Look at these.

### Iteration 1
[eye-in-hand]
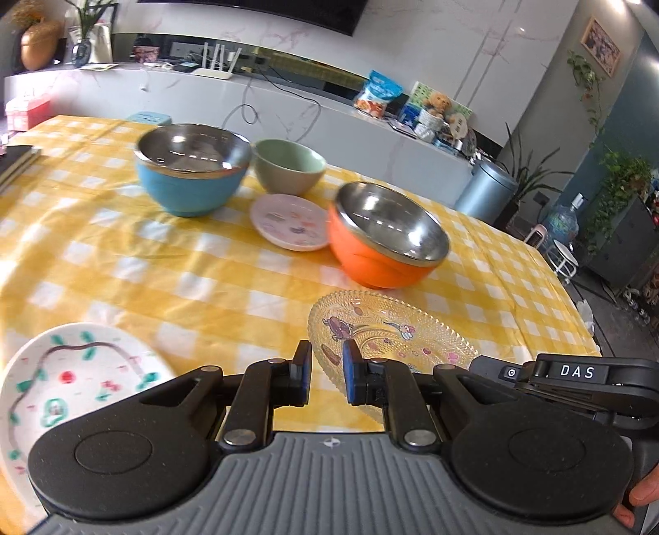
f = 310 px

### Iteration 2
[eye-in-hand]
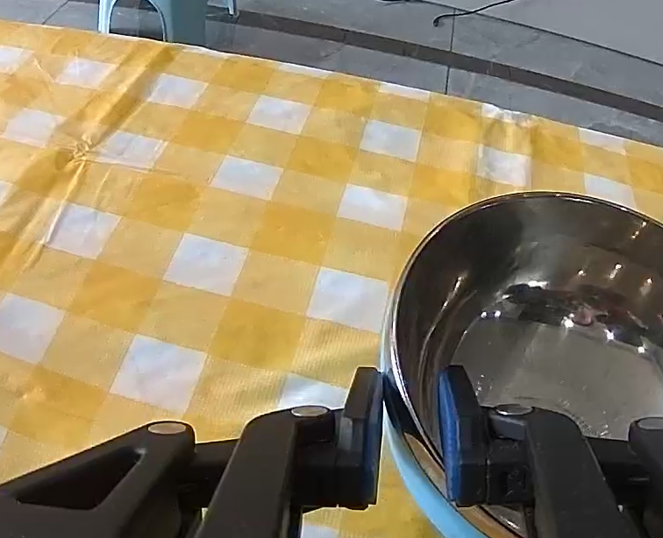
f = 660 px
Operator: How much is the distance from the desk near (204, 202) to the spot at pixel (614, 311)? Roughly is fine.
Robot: approximately 8 inches
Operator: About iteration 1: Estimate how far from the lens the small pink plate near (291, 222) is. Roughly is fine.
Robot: approximately 14 inches
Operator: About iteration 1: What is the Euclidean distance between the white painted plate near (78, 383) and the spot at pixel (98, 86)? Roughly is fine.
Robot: approximately 71 inches
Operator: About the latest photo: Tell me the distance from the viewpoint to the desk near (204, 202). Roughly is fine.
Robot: approximately 12 inches
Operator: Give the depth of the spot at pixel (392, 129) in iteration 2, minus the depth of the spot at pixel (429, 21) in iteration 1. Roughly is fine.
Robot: -33 inches
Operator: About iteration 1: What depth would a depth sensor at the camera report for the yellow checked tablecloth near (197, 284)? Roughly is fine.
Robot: approximately 10 inches
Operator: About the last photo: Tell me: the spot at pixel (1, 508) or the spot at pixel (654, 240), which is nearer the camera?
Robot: the spot at pixel (1, 508)
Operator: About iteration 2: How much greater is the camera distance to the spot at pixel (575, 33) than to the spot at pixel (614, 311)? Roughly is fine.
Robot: approximately 44 inches
